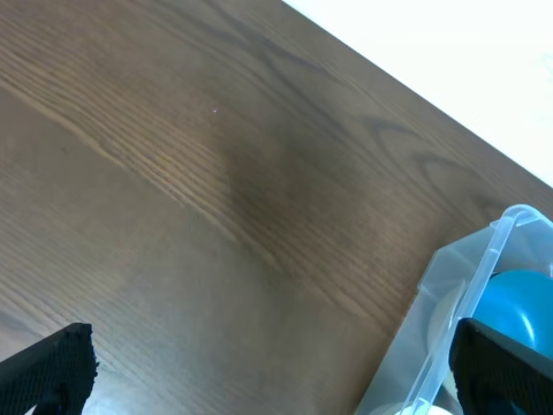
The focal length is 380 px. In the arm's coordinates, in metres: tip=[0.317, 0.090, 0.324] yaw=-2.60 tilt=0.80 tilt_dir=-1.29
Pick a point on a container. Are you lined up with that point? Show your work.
Container: at (522, 242)
Where the gripper would land if lowered straight down: (185, 329)
Offset right in the picture ≈ 0.348 m
Offset up in the picture ≈ 0.092 m
Picture right, in the arm's axes = (cos(yaw), sin(yaw)) = (cos(-2.60), sin(-2.60)) = (-0.857, -0.516)
Picture up, in the arm's axes = (-sin(yaw), cos(yaw)) = (0.516, -0.857)
Move = offset right * picture right + offset up * picture up = 0.348 * (-0.857, -0.516) + 0.092 * (0.516, -0.857) = (-0.251, -0.258) m
New position = tip + move = (0.317, 0.090) + (-0.251, -0.258) = (0.066, -0.168) m
Distance to move = sqrt((-0.251)^2 + (-0.258)^2) = 0.360 m
Lined up (within 0.02 m)? 0.360 >= 0.02, so no
